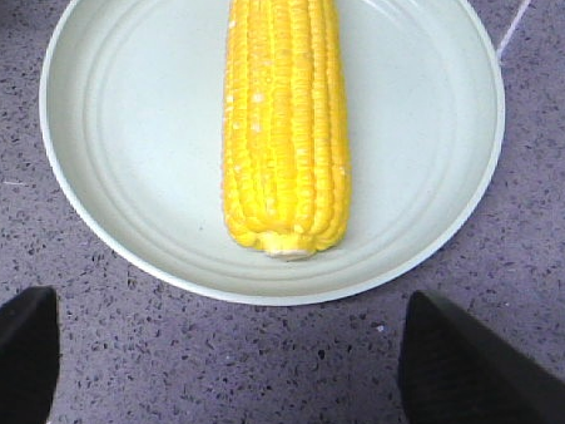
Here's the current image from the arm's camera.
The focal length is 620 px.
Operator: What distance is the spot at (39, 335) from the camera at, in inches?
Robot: 4.1 inches
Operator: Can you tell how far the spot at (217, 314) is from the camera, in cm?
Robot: 25.1 centimetres
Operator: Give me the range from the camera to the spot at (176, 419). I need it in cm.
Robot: 23.6 centimetres
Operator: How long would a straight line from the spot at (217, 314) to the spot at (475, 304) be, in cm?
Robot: 10.5 centimetres
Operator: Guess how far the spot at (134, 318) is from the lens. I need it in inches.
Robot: 9.8 inches
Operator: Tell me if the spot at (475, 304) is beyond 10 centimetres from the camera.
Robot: yes
